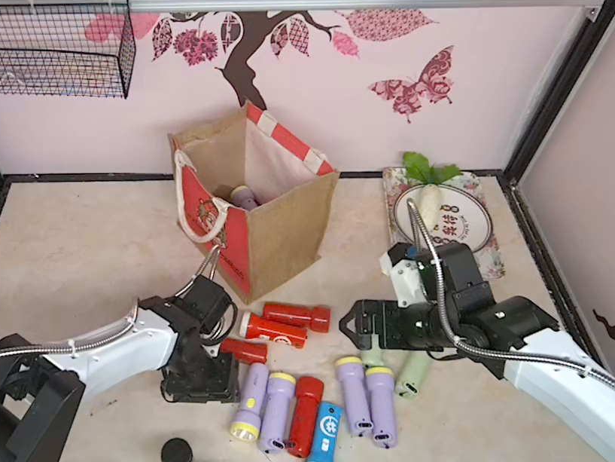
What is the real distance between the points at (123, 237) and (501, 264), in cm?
75.7
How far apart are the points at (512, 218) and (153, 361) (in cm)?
87.9
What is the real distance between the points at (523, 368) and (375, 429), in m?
0.357
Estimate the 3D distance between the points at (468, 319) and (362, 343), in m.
0.169
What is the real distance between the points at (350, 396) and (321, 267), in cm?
27.5
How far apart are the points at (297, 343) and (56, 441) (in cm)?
53.6
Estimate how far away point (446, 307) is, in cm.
62.4
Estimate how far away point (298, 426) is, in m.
0.860
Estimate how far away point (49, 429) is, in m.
0.469
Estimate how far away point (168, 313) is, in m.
0.668
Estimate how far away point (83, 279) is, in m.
1.060
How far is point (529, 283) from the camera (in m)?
1.059
